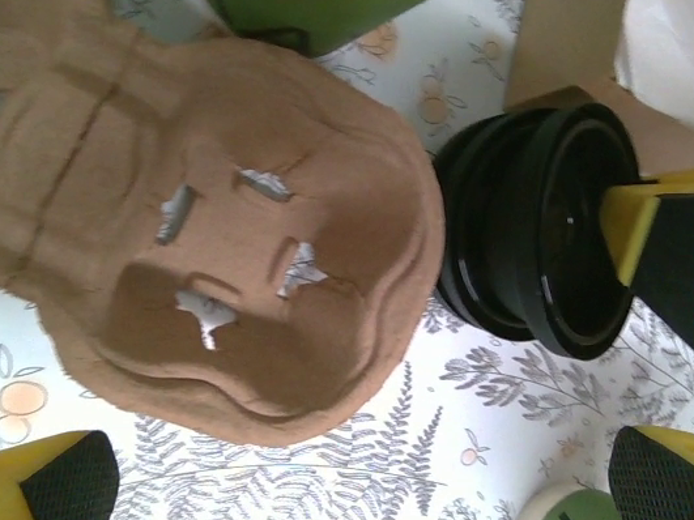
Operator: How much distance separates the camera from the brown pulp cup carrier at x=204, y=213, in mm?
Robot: Roughly 177 millimeters.
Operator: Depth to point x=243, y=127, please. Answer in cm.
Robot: Roughly 15 centimeters.
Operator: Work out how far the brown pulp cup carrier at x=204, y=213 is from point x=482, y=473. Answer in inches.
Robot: Roughly 7 inches.
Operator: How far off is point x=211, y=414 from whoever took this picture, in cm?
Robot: Roughly 14 centimeters.
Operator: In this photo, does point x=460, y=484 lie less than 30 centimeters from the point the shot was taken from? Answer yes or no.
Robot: Yes.
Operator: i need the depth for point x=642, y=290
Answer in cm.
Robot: Roughly 18 centimeters.
